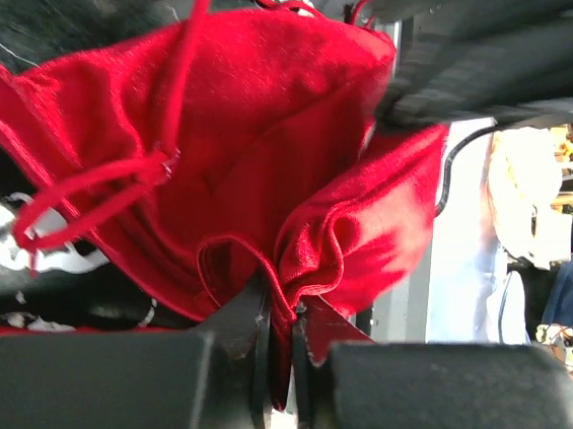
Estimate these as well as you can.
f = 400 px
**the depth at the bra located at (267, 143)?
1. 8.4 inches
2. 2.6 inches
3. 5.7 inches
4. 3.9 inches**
3. 5.7 inches

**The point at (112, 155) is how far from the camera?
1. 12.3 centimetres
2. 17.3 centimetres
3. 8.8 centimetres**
1. 12.3 centimetres

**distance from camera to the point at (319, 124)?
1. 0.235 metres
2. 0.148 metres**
2. 0.148 metres

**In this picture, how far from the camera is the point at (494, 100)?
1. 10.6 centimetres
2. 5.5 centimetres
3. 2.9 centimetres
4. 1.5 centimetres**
1. 10.6 centimetres

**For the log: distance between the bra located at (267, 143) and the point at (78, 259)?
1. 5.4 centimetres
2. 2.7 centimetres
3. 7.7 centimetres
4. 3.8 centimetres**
3. 7.7 centimetres

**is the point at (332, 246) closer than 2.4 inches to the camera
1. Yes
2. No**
2. No

